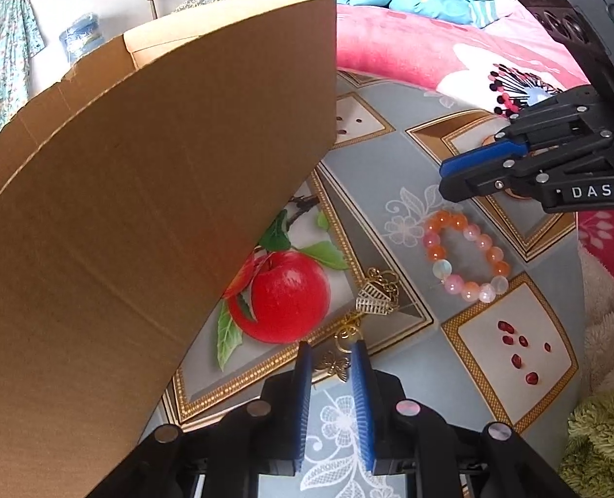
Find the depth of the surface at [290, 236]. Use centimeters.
16.4 cm.
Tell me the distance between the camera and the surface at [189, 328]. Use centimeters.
12.5 cm.
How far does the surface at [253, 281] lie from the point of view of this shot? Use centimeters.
15.0 cm.
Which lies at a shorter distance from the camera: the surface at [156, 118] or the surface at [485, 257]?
The surface at [156, 118].
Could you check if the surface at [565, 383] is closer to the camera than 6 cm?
No.
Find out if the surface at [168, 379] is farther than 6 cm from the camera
Yes.
